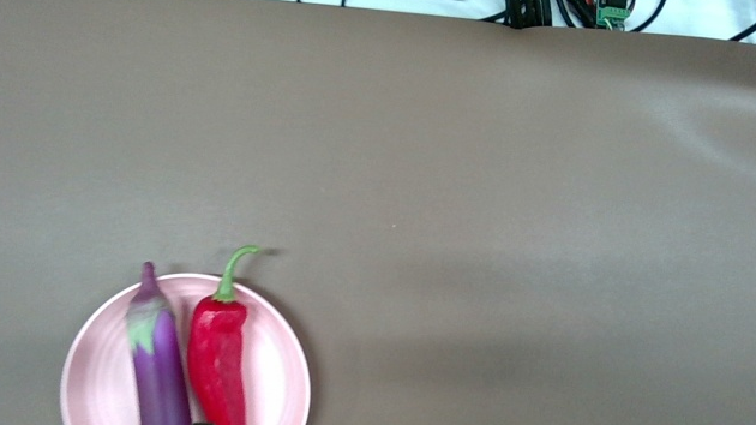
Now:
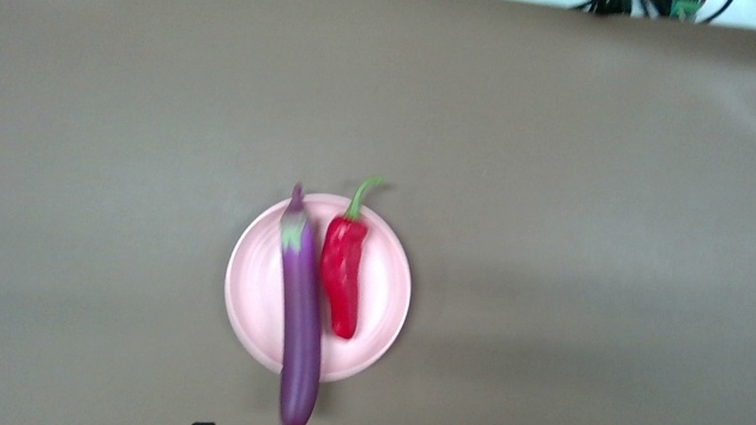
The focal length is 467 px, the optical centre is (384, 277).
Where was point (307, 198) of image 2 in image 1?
[164, 279]
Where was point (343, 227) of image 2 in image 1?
[211, 313]
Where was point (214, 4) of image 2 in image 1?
[24, 32]
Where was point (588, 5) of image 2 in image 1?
[501, 17]
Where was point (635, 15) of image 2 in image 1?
[556, 26]
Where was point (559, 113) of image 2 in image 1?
[479, 146]
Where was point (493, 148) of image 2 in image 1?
[403, 194]
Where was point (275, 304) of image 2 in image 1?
[137, 415]
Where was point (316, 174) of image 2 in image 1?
[180, 244]
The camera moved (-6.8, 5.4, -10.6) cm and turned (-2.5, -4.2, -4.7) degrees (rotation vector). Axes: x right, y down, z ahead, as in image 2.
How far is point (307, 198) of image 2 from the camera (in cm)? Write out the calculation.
Match in image 1: (164, 279)
Lens distortion: small
Corrected for the turn = (164, 279) rotated by (2.5, 4.2, 4.7) degrees = (206, 243)
Shift in x = 206 - 307 = -101 px
Pixels from centre = 206 - 384 = -178 px
Depth = (focal length * move right - pixels from centre * move ahead) / shift = (467 * (-6.8) - (-178) * (-10.6)) / (-101) = (-3175.6 - 1886.8) / (-101) = -5062.4 / (-101) = 50.1 cm
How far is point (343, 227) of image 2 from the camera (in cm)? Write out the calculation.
Match in image 1: (211, 313)
Lens distortion: small
Corrected for the turn = (211, 313) rotated by (2.5, 4.2, 4.7) degrees = (248, 279)
Shift in x = 248 - 343 = -95 px
Pixels from centre = 248 - 384 = -136 px
Depth = (focal length * move right - pixels from centre * move ahead) / shift = (467 * (-6.8) - (-136) * (-10.6)) / (-95) = (-3175.6 - 1441.6) / (-95) = -4617.2 / (-95) = 48.6 cm
